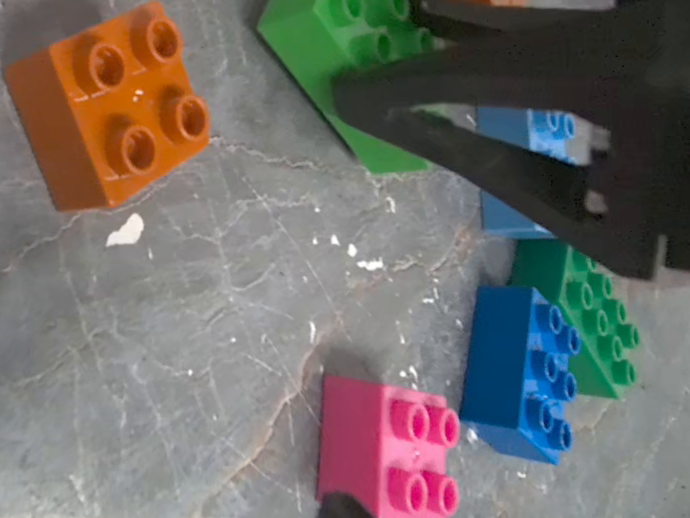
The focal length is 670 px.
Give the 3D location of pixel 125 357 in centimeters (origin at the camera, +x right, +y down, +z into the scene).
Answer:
(-4.8, 2.1, 14.7)

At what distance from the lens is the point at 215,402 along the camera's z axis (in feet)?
0.559

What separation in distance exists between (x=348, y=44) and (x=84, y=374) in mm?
104

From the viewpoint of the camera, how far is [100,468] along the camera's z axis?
141mm

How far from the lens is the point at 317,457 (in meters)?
0.203

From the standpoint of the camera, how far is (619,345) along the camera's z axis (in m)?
0.325

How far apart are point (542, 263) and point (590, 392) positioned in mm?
60

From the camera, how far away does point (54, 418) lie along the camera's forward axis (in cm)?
13.2

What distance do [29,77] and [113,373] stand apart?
0.063 meters

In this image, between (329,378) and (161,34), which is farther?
(329,378)

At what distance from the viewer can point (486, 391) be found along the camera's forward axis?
0.271 metres

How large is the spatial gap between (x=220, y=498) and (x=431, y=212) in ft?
0.428

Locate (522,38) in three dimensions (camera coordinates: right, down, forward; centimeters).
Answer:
(3.6, -4.5, 16.2)

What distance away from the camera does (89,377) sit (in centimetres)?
13.9

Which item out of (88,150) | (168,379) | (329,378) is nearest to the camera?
(88,150)

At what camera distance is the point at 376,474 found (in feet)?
0.637

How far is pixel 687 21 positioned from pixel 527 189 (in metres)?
0.053

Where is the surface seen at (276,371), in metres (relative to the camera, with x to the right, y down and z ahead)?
(-0.020, 0.028, 0.190)

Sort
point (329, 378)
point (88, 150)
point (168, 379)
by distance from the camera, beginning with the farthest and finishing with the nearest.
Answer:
point (329, 378) → point (168, 379) → point (88, 150)

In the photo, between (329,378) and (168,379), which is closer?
(168,379)

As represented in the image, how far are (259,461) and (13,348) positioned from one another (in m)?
0.078

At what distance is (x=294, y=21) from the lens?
176 millimetres

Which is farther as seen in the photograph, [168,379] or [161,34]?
[168,379]
